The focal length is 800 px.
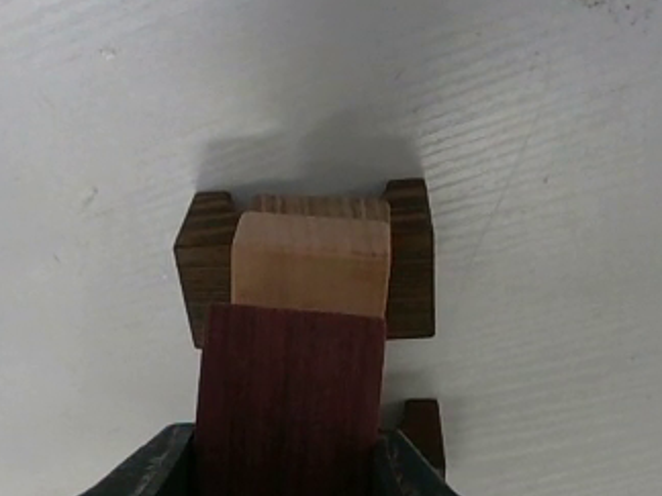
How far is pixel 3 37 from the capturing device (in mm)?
194

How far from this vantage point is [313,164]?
20.6 centimetres

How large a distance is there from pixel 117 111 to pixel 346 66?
57 millimetres

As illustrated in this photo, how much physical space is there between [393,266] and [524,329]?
0.203 ft

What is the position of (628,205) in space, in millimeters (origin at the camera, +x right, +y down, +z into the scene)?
(76, -11, 208)

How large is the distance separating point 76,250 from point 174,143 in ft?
0.141

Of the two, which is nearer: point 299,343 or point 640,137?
point 299,343

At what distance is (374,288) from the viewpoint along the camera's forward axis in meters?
0.152

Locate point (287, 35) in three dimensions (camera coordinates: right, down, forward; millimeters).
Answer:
(-10, -48, 192)

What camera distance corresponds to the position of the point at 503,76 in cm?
19.4

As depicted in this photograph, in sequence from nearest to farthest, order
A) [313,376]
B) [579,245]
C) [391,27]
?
1. [313,376]
2. [391,27]
3. [579,245]

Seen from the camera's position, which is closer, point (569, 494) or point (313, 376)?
point (313, 376)

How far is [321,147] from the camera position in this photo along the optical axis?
8.03 inches

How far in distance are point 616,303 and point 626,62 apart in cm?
6.6

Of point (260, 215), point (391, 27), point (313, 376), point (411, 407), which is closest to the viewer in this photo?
point (313, 376)

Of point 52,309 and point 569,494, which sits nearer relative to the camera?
point 52,309

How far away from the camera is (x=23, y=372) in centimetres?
23.9

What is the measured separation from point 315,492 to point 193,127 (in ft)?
0.348

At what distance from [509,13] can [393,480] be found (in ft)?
0.392

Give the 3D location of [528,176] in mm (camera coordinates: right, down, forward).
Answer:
(49, -17, 206)

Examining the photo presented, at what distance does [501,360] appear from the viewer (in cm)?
23.2

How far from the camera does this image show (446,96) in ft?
0.647

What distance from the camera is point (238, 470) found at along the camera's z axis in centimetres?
13.0
